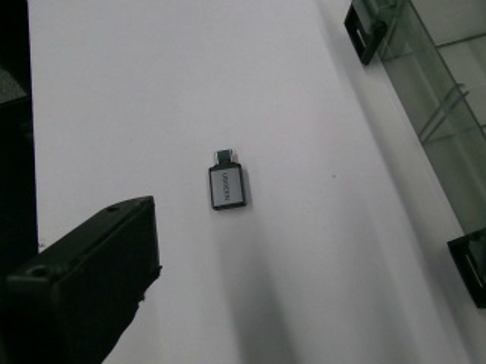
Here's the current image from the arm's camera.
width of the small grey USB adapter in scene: 14 mm.
